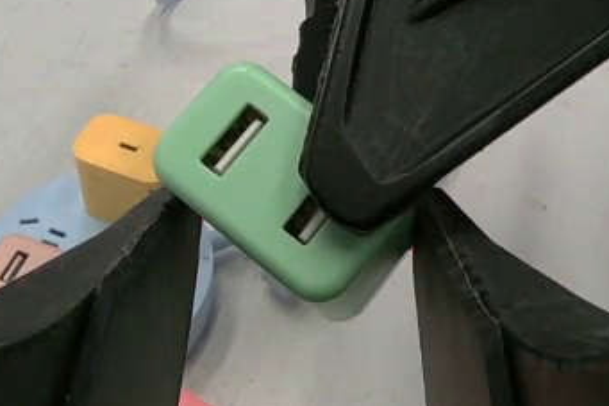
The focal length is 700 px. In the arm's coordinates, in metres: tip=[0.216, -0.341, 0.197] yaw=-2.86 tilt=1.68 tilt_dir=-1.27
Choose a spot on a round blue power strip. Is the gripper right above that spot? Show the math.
Round blue power strip: pixel (50, 215)
Spot straight below the gripper: (308, 201)
Error right in the image: about -0.100 m
Error up in the image: about 0.098 m
Image right, in the arm's axes = (cos(yaw), sin(yaw)) = (cos(-2.86), sin(-2.86)) = (-0.961, -0.278)
Image up, in the arm's axes = (-sin(yaw), cos(yaw)) = (0.278, -0.961)
Move = error right * image right + error up * image up = -0.100 * (-0.961, -0.278) + 0.098 * (0.278, -0.961) = (0.123, -0.066) m
Goal = tip + move = (0.216, -0.341) + (0.123, -0.066) = (0.339, -0.407) m
Distance to move = sqrt(0.123^2 + (-0.066)^2) = 0.140 m
Lined up (within 0.02 m)? 0.140 >= 0.02, so no
